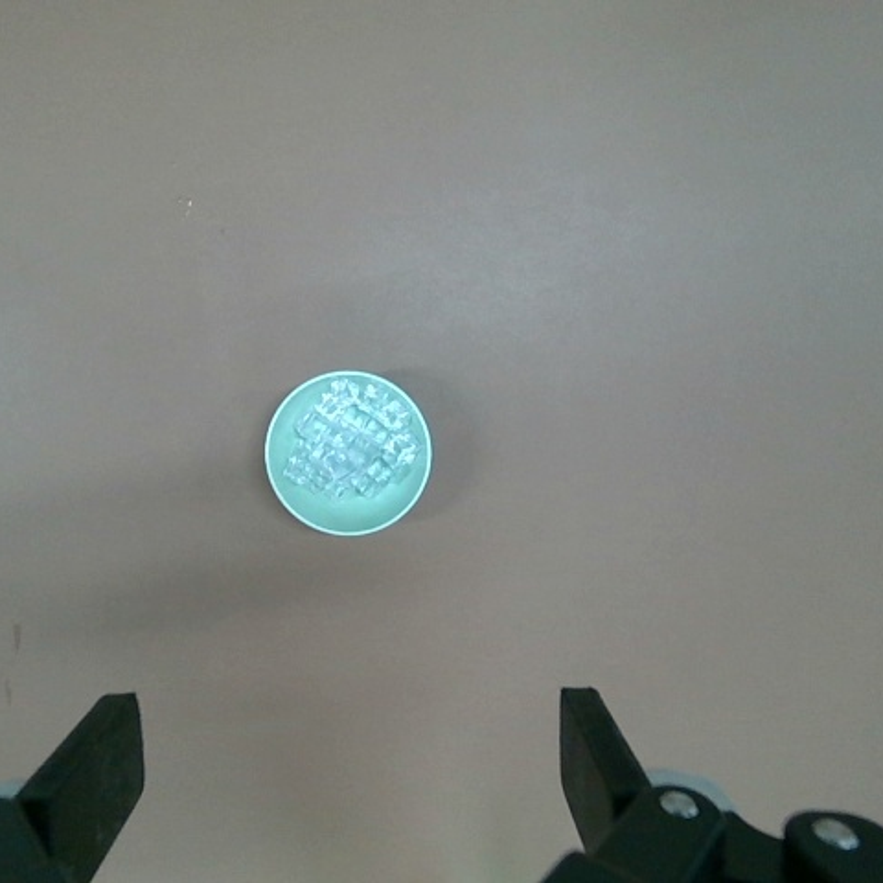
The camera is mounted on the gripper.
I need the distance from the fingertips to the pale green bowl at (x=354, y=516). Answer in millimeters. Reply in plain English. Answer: Roughly 435 millimeters.
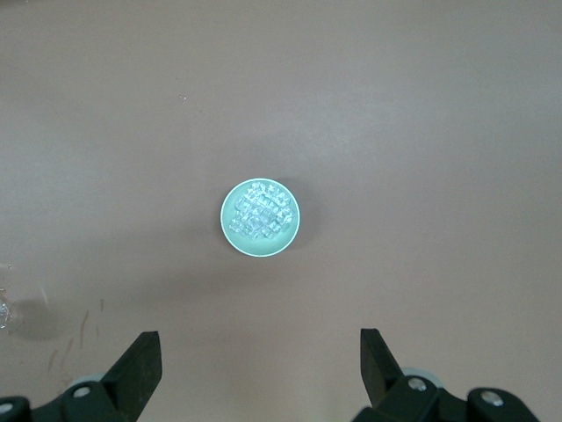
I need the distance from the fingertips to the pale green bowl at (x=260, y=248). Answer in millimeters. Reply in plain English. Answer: Roughly 435 millimeters.
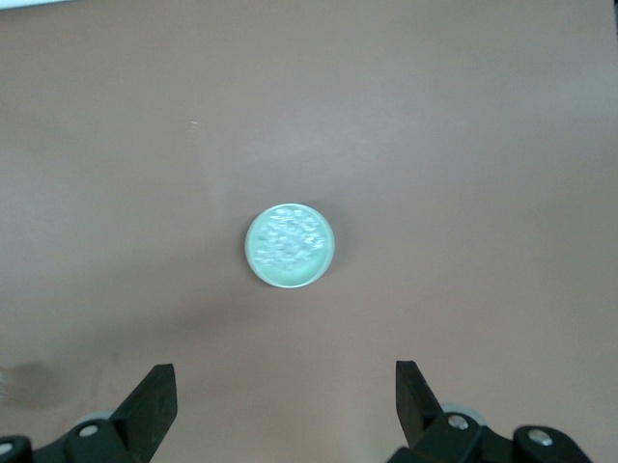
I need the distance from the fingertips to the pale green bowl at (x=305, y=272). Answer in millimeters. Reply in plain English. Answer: Roughly 449 millimeters.
